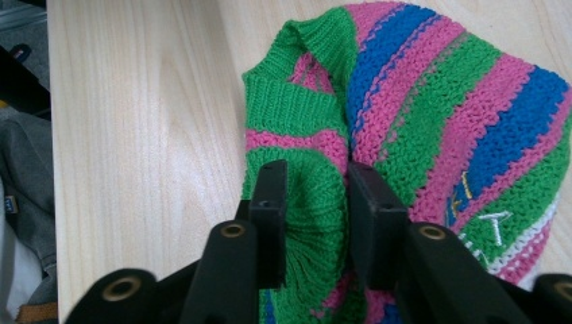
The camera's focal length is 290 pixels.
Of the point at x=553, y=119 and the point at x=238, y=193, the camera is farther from the point at x=238, y=193.
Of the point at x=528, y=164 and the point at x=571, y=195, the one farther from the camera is the point at x=571, y=195.
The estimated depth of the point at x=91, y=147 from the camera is 155mm.
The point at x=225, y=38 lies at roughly 167mm from the camera.
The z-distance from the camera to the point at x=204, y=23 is 171mm.
